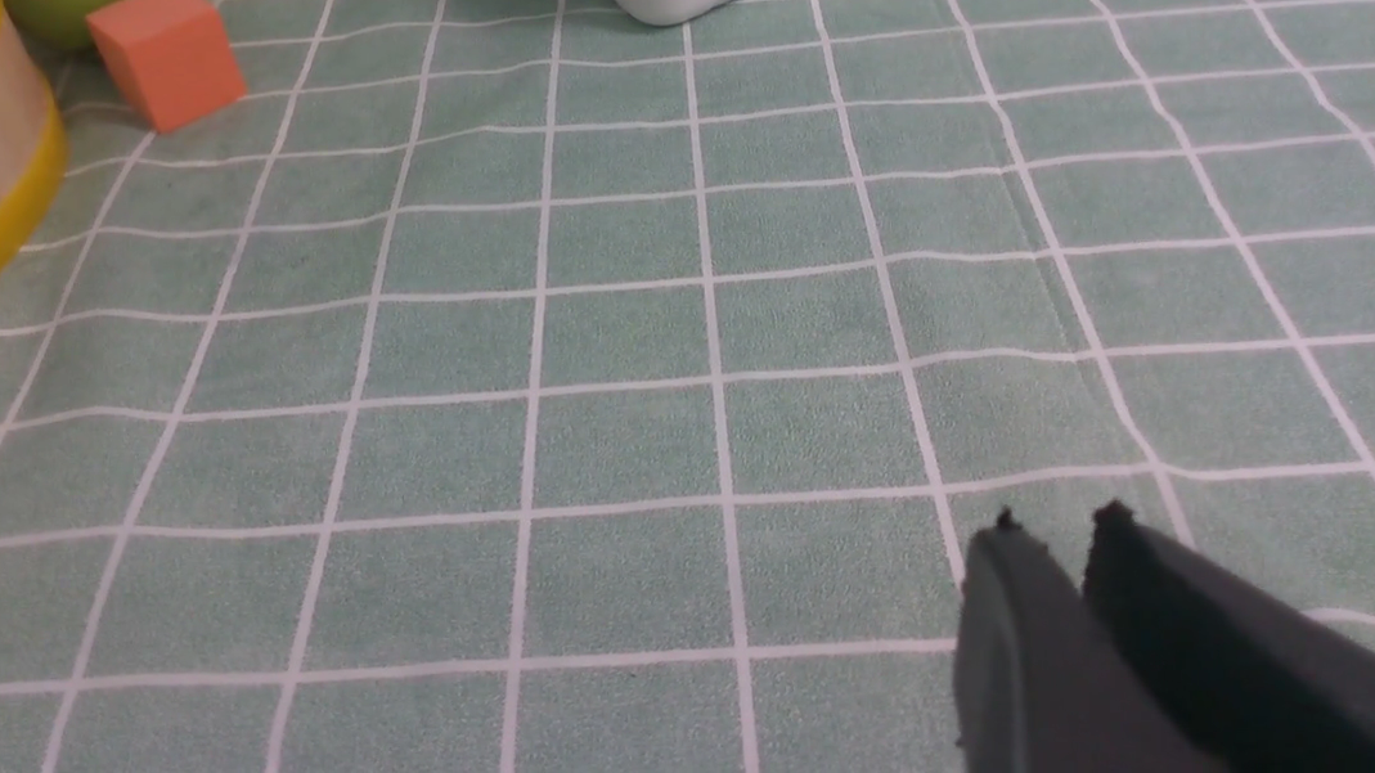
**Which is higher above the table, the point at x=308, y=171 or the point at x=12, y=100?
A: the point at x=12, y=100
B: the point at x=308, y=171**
A

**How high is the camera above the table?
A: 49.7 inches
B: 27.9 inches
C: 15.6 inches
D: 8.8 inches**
D

